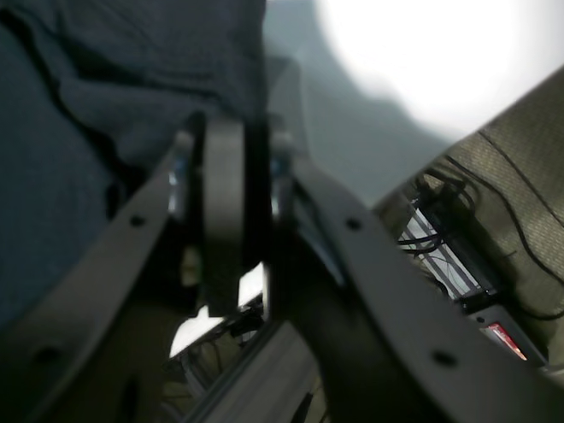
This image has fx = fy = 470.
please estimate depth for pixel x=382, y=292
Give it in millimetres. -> 69 mm.
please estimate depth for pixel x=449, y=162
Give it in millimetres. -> 860 mm.
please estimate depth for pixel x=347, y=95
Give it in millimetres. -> 144 mm.
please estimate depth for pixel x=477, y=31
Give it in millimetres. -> 124 mm.
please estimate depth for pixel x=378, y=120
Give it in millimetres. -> 142 mm.
